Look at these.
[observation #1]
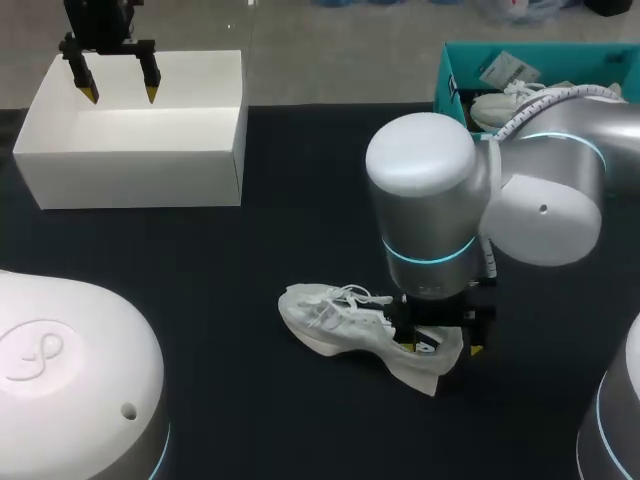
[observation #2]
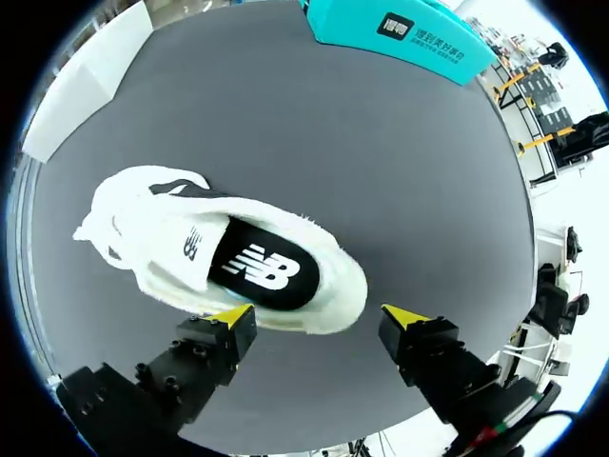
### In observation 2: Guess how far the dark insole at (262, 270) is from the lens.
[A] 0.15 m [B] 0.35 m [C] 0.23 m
A

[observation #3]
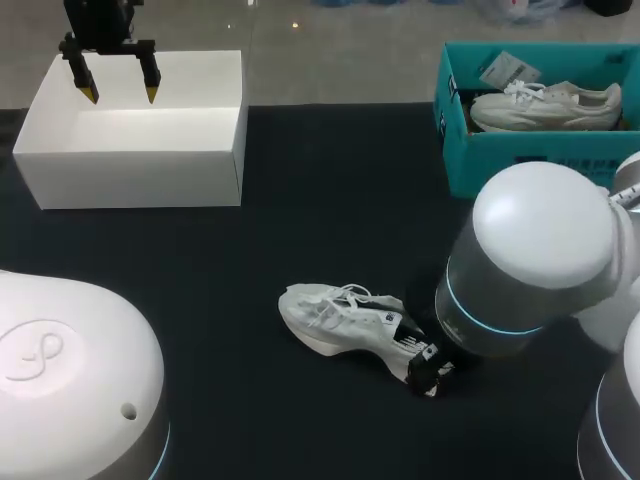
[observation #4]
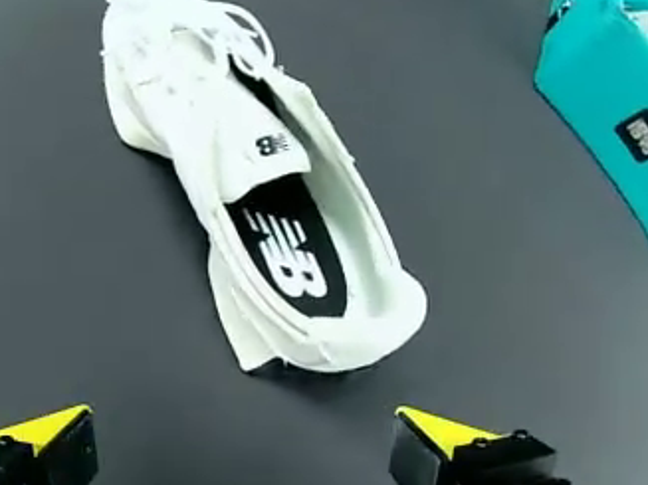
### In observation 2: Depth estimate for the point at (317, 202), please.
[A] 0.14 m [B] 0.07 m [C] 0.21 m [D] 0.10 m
C

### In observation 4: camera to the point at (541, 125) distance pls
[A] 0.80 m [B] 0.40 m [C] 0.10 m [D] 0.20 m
B

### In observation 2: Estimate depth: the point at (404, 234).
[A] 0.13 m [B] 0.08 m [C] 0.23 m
C

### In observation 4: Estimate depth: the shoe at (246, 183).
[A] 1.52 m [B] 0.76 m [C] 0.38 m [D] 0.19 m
D

